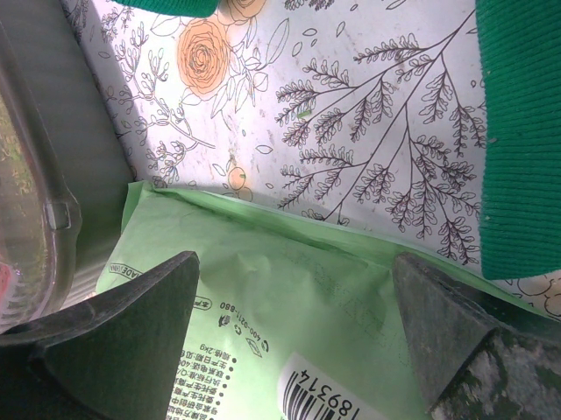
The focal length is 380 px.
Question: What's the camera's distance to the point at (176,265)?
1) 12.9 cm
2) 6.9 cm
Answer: 1

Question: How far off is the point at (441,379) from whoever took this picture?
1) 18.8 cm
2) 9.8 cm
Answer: 2

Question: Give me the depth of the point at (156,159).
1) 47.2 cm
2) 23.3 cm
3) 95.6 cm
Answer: 2

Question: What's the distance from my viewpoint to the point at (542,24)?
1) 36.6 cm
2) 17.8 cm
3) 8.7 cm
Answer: 3

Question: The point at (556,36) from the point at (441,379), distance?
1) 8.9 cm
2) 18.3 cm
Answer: 1

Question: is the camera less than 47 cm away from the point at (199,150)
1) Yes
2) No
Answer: 1

